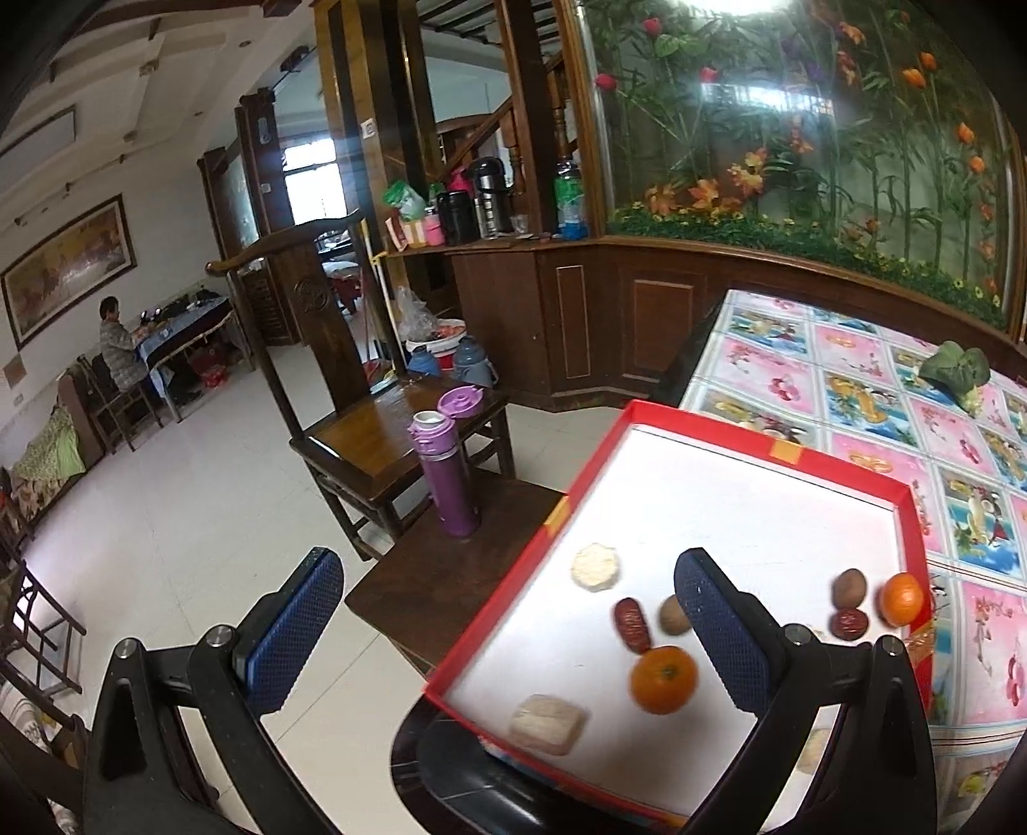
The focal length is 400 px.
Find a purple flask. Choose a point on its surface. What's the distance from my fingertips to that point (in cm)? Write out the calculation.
Where the fingertips would meet: at (508, 538), depth ≈ 13.1 cm
Purple flask: at (436, 442), depth ≈ 51.4 cm
Ahead = object depth - fingertip depth = 51.4 - 13.1 = 38.3 cm
Right of the fingertips ≈ -9.5 cm
Down from the fingertips ≈ -2.5 cm
Straight-line distance = √(ahead² + right² + down²) = √(38.3² + (-9.5)² + (-2.5)²) = 39.5 cm
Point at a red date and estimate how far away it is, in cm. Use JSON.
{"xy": [629, 618], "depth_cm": 17.6}
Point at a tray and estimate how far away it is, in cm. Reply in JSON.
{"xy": [782, 514], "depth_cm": 22.7}
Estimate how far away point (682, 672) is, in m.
0.140
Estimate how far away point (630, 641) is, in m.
0.171
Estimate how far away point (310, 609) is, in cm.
8.4
